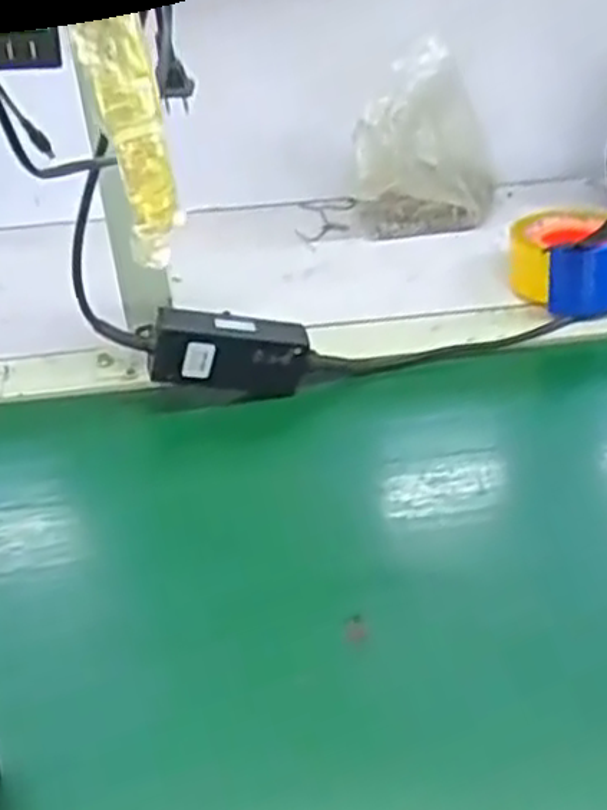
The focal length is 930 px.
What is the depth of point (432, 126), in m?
0.831
